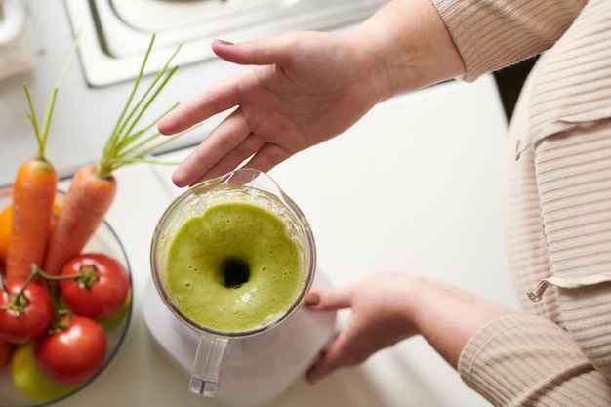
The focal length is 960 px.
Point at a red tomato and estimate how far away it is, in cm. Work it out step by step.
Location: (95, 285)
Edge pixels: (60, 281), (128, 290)
Size in pixels = sqrt((128 - 60)**2 + (290 - 281)**2) = 69 px
Physical size ~ 6.2 cm
Depth = focal length * physical size / size in pixels = 960 * 6.2 / 69 = 86.3 cm
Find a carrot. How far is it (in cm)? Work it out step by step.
Location: (33, 195)
Edge pixels: (20, 277), (76, 41)
Size in pixels = sqrt((76 - 20)**2 + (277 - 41)**2) = 243 px
Physical size ~ 22.3 cm
Depth = focal length * physical size / size in pixels = 960 * 22.3 / 243 = 88.1 cm
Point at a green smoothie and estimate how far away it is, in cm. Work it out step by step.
Location: (233, 267)
Edge pixels: (167, 275), (300, 260)
Size in pixels = sqrt((300 - 167)**2 + (275 - 260)**2) = 134 px
Physical size ~ 10.8 cm
Depth = focal length * physical size / size in pixels = 960 * 10.8 / 134 = 77.4 cm
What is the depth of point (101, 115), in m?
0.966
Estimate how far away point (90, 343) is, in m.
0.847
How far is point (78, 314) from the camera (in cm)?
86.7
